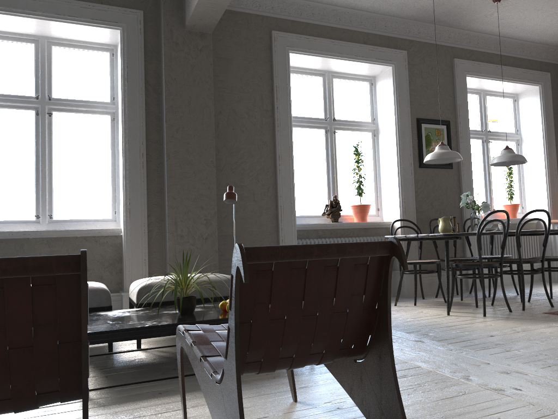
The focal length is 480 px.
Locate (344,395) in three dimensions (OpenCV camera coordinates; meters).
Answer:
(0.21, 0.85, 2.21)

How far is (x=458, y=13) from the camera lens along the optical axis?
223 inches

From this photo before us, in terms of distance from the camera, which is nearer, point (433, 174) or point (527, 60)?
point (433, 174)

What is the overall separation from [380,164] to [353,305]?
186 inches

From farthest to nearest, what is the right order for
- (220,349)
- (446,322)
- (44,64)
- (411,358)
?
(44,64), (446,322), (411,358), (220,349)

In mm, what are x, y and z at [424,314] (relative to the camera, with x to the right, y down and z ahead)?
(1132, 955, 4394)

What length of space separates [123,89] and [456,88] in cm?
404

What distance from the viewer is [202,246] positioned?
14.9 ft

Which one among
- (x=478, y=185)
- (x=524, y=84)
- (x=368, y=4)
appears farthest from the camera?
(x=478, y=185)

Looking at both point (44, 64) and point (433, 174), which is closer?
point (44, 64)

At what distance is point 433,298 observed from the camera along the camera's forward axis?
5463mm

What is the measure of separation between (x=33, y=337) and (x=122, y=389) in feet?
4.76

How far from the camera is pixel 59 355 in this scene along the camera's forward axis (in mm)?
1175

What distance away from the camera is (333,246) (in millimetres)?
1369

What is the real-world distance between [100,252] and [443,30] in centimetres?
480

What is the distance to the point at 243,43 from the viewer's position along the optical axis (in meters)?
5.07

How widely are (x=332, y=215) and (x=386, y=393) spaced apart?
4123 mm

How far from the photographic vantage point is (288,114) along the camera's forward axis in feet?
17.0

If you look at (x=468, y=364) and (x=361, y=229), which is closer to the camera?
(x=468, y=364)

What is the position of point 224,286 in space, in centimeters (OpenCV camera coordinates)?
(-58, 59, 368)

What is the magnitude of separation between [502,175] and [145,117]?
9.72 meters

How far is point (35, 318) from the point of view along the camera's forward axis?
3.71 ft

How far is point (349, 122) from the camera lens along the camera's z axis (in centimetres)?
599
